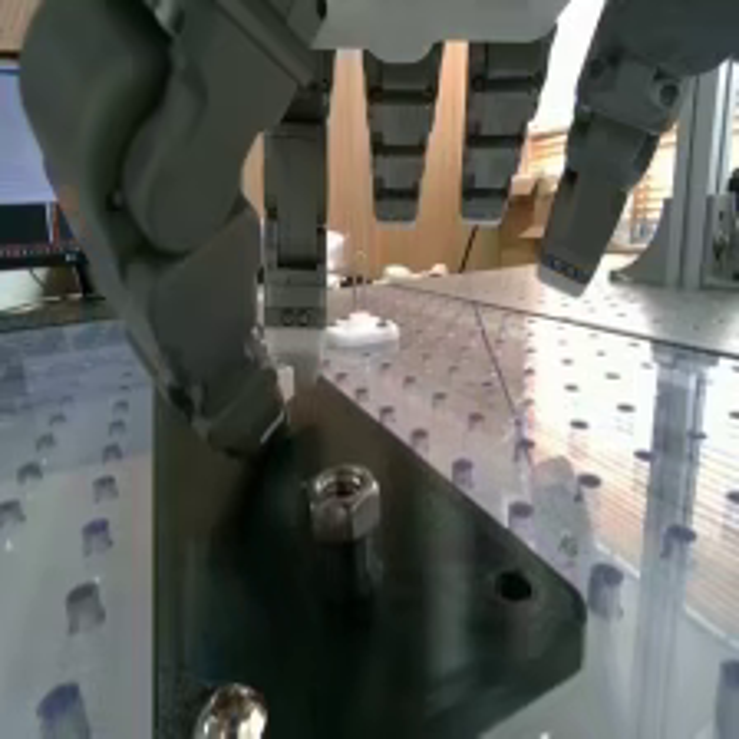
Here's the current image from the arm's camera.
What's the larger nut at pixel (344,503)'s width, in metres? Return JSON.
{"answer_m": 0.012}
How far does the larger nut at pixel (344,503) lie from the point of view of this shot, in metres? Return JSON.
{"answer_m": 0.078}
